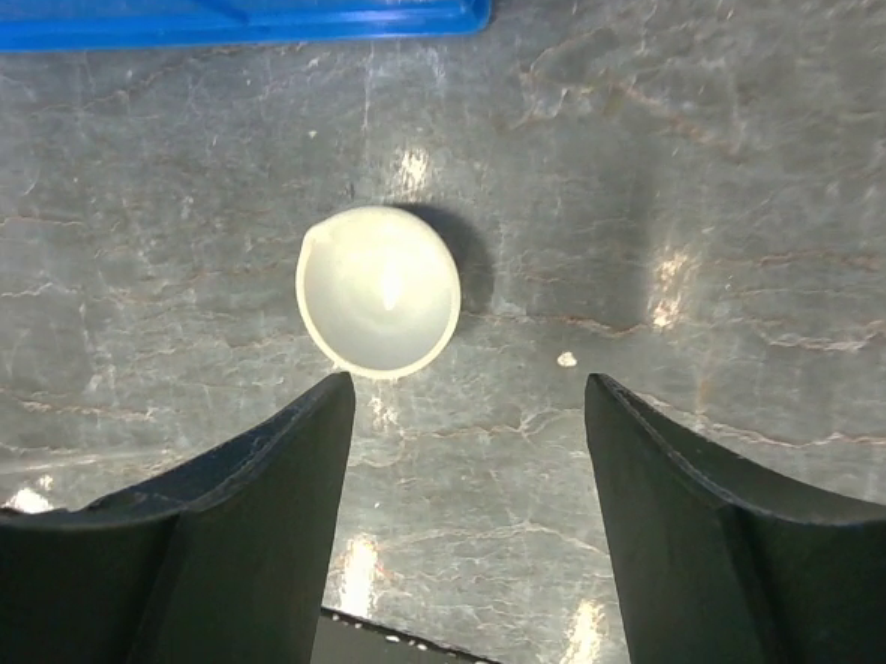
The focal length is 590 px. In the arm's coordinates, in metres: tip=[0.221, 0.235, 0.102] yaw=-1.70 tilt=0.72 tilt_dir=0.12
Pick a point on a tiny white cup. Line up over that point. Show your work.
Tiny white cup: at (378, 281)
Going straight down, the gripper lands at: (516, 320)
Gap right in the picture ≈ -0.052 m
Gap up in the picture ≈ 0.016 m
Picture right, in the arm's axes = (cos(yaw), sin(yaw)) = (cos(-1.70), sin(-1.70)) = (-0.129, -0.992)
Picture up, in the arm's axes = (-sin(yaw), cos(yaw)) = (0.992, -0.129)
Move = gap right × picture right + gap up × picture up = -0.052 × (-0.129, -0.992) + 0.016 × (0.992, -0.129) = (0.023, 0.050) m
Target = tip + move = (0.221, 0.235) + (0.023, 0.050) = (0.244, 0.285) m
Distance to move = √(0.023² + 0.050²) = 0.055 m
Lined up before the move (within 0.02 m)? 0.055 ≥ 0.02, so no
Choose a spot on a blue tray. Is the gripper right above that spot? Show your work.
Blue tray: at (428, 3)
Going straight down, the gripper lands at: (516, 320)
Gap right in the picture ≈ -0.025 m
Gap up in the picture ≈ 0.110 m
Picture right, in the arm's axes = (cos(yaw), sin(yaw)) = (cos(-1.70), sin(-1.70)) = (-0.129, -0.992)
Picture up, in the arm's axes = (-sin(yaw), cos(yaw)) = (0.992, -0.129)
Move = gap right × picture right + gap up × picture up = -0.025 × (-0.129, -0.992) + 0.110 × (0.992, -0.129) = (0.112, 0.011) m
Target = tip + move = (0.221, 0.235) + (0.112, 0.011) = (0.333, 0.246) m
Distance to move = √(0.112² + 0.011²) = 0.113 m
Lined up (within 0.02 m)? 0.113 ≥ 0.02, so no
